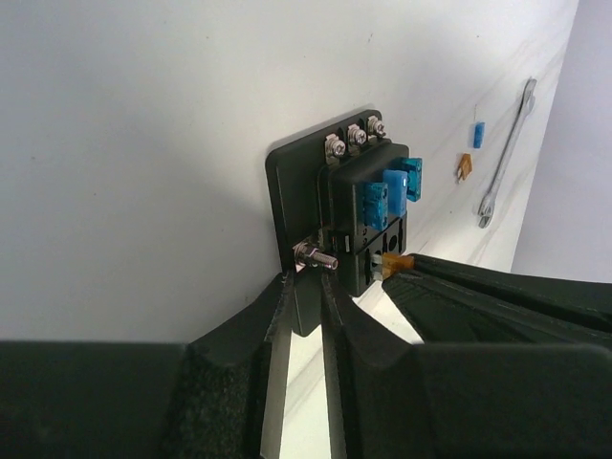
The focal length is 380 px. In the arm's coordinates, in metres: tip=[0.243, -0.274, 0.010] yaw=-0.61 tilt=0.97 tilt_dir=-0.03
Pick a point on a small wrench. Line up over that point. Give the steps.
Small wrench: at (488, 206)
Spot straight below the gripper: (289, 276)
Error right in the image: about 0.286 m
Error up in the image: about -0.048 m (as if seen from straight overhead; perspective puts the point's pixel above the landing spot)
Image right, in the arm's axes = (cos(yaw), sin(yaw)) = (cos(-0.61), sin(-0.61)) = (0.820, -0.573)
Image up, in the arm's axes = (-sin(yaw), cos(yaw)) = (0.573, 0.820)
Move = error right * image right + error up * image up = 0.286 * (0.820, -0.573) + (-0.048) * (0.573, 0.820) = (0.207, -0.203) m
Goal = tip + move = (0.243, -0.274) + (0.207, -0.203) = (0.450, -0.477) m
Distance to move = sqrt(0.207^2 + (-0.203)^2) = 0.290 m
Lined up before moving (within 0.02 m)? 0.290 >= 0.02, so no
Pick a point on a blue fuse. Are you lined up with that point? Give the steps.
Blue fuse: at (396, 179)
Spot straight below the gripper: (289, 276)
Error right in the image: about 0.027 m
Error up in the image: about 0.040 m
Image right, in the arm's axes = (cos(yaw), sin(yaw)) = (cos(-0.61), sin(-0.61)) = (0.820, -0.573)
Image up, in the arm's axes = (-sin(yaw), cos(yaw)) = (0.573, 0.820)
Move = error right * image right + error up * image up = 0.027 * (0.820, -0.573) + 0.040 * (0.573, 0.820) = (0.045, 0.017) m
Goal = tip + move = (0.243, -0.274) + (0.045, 0.017) = (0.288, -0.257) m
Distance to move = sqrt(0.045^2 + 0.017^2) = 0.048 m
Lined up (within 0.02 m)? 0.048 >= 0.02, so no
